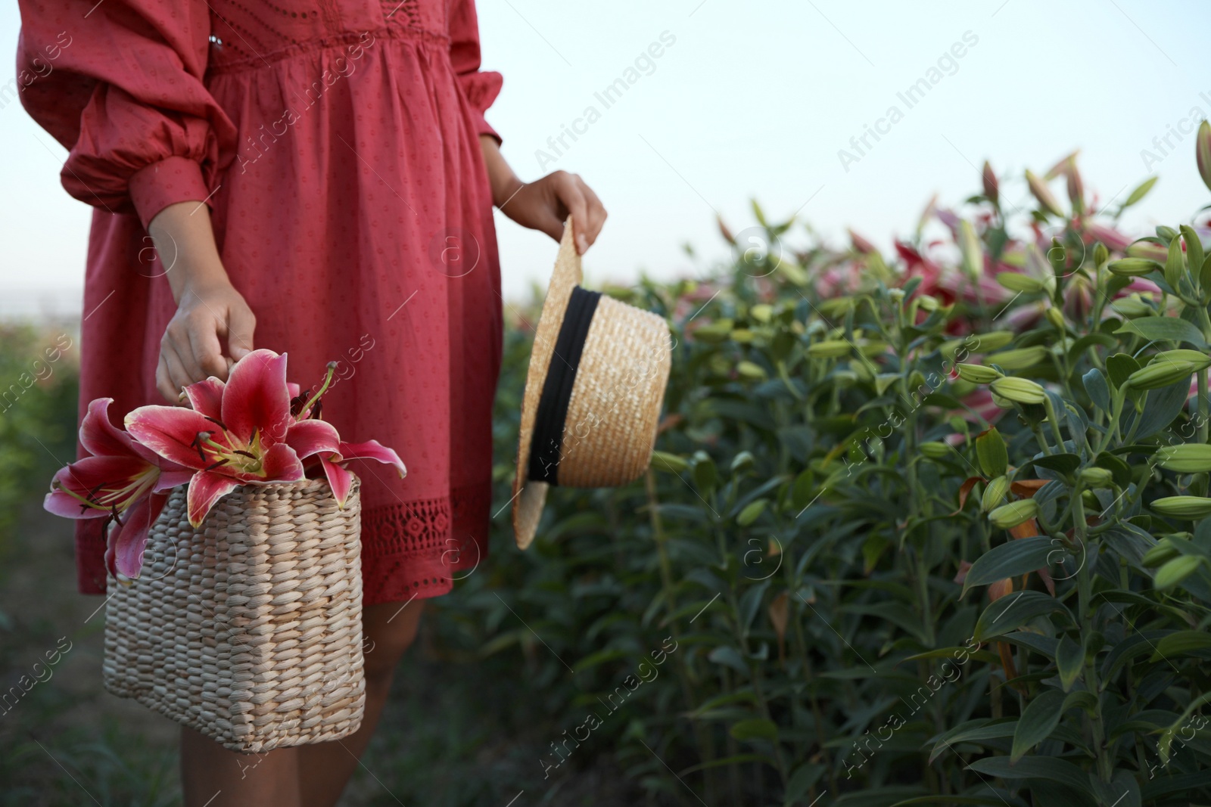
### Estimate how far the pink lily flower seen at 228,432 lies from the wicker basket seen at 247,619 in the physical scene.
~5.8 inches

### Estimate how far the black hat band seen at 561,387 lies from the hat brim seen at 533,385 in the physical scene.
~1.8 inches

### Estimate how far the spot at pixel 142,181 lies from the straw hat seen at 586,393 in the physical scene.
~18.1 inches

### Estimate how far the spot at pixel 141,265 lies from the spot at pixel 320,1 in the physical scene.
~12.1 inches

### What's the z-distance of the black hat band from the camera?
~46.9 inches

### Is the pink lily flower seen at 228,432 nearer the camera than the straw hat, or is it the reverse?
The pink lily flower

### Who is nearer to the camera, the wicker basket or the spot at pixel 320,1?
The wicker basket

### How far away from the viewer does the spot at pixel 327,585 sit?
~37.7 inches

